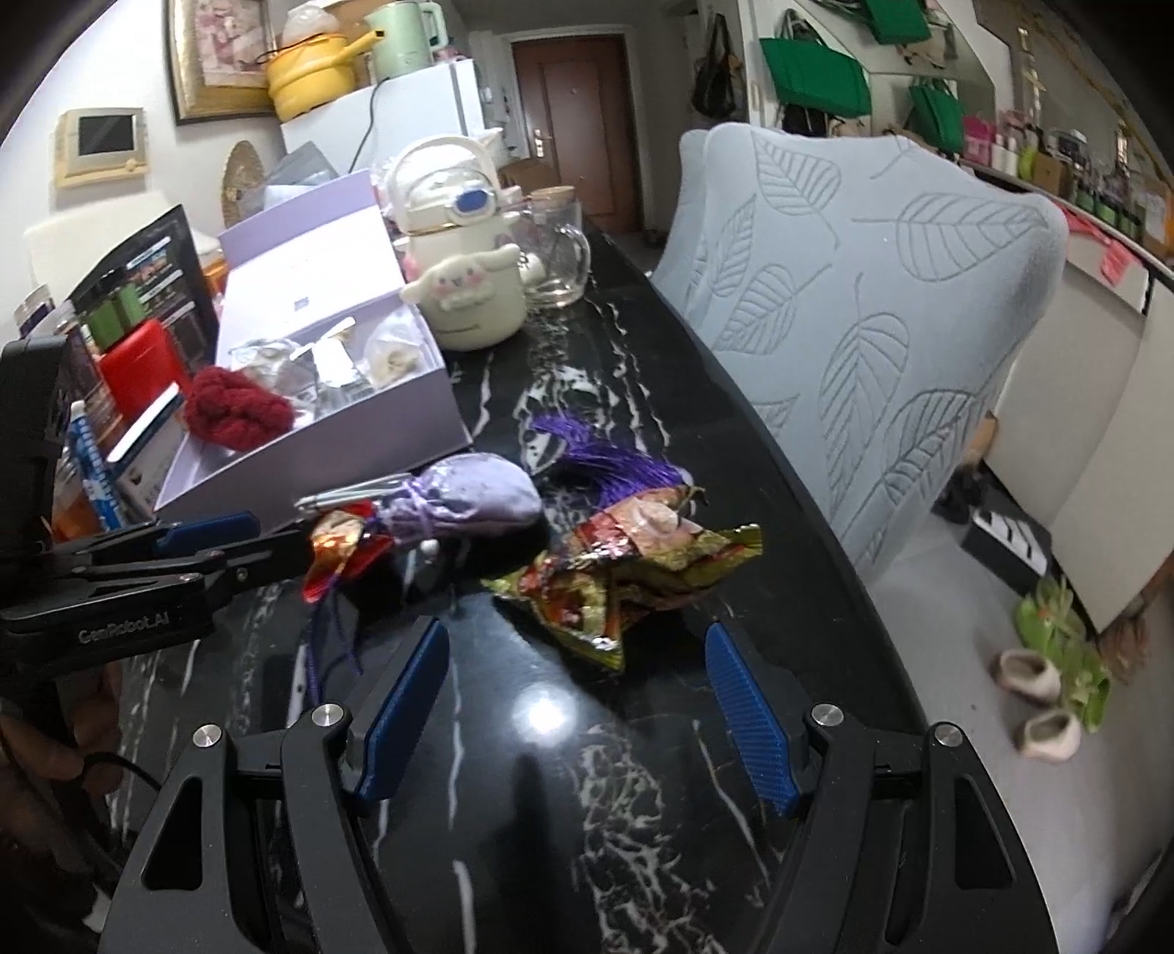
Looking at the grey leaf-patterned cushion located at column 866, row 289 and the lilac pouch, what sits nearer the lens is the lilac pouch.
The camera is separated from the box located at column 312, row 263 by 0.41 meters.
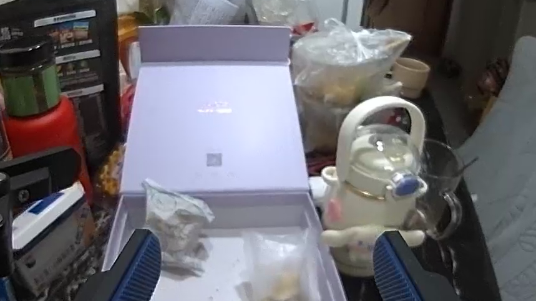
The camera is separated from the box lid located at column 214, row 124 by 0.49 meters.
